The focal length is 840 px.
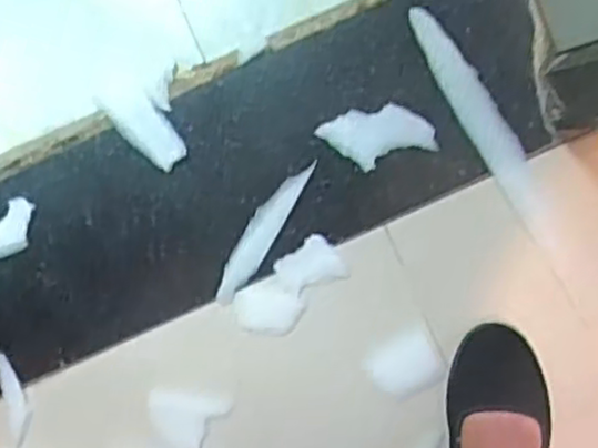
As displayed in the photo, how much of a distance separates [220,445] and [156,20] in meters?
0.380

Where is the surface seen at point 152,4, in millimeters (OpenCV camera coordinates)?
(-127, -190, 728)

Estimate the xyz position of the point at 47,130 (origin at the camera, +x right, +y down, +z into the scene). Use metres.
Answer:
(-0.220, -0.082, 0.734)

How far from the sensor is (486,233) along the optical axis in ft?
2.413

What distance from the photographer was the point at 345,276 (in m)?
0.744

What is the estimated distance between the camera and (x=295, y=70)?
72.7 cm

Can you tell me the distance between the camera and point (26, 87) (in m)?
0.732

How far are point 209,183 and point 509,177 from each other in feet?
0.860

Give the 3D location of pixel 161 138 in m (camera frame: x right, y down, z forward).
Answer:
(-0.119, -0.074, 0.725)

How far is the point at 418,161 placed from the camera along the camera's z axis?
28.86 inches

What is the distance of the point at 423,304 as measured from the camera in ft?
2.456

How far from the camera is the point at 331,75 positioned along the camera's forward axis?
0.723 m

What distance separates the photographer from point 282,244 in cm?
73.6

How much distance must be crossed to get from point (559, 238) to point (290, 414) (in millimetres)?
287

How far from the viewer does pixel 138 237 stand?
2.429ft

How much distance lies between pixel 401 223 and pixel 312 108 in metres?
0.129

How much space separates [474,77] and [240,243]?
0.817ft

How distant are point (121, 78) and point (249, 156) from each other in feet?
0.427
